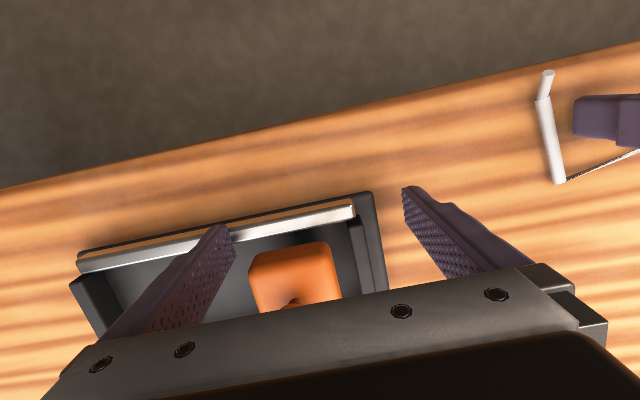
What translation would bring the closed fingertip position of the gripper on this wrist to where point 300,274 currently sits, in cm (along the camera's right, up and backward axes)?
(-0.8, -2.7, 2.0)

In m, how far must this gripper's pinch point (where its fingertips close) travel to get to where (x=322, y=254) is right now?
0.025

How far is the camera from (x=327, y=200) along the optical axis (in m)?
0.200

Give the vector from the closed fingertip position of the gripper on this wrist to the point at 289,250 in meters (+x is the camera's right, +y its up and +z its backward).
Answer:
(-0.016, -0.016, 0.007)

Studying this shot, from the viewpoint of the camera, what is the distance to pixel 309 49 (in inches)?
33.32

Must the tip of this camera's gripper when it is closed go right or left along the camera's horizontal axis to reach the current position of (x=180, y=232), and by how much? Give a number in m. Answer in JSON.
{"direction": "left", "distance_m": 0.096}

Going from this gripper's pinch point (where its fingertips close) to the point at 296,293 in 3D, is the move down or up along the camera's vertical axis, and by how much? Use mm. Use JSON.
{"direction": "down", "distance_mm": 39}

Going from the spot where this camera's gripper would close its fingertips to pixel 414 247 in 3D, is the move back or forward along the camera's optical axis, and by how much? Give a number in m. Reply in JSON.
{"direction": "forward", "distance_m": 0.036}

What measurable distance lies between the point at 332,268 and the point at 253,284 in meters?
0.046

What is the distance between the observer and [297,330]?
2.60 inches

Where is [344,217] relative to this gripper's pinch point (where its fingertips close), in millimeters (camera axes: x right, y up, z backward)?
(18, 4, 2)

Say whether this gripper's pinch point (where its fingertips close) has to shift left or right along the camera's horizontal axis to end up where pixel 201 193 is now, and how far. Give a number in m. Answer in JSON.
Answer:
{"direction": "left", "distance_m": 0.082}

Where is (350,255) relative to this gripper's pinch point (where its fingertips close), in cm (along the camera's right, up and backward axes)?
(2.5, -2.5, -2.5)

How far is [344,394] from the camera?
0.049 metres

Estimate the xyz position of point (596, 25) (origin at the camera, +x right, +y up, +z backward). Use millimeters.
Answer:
(778, 491, -824)

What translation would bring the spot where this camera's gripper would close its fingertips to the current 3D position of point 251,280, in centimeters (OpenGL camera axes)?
(-3.6, -3.1, 1.8)

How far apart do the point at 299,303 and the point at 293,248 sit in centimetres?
3.5

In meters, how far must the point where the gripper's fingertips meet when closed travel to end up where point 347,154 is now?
0.053

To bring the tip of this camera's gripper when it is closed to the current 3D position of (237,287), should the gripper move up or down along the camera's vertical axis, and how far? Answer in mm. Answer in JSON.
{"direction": "down", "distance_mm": 51}

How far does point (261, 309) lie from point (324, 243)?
0.054 m
